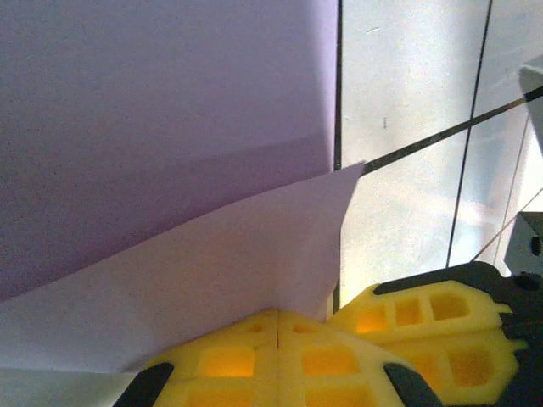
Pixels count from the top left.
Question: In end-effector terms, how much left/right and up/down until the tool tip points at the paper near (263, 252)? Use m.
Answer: left 0.003m, up 0.022m

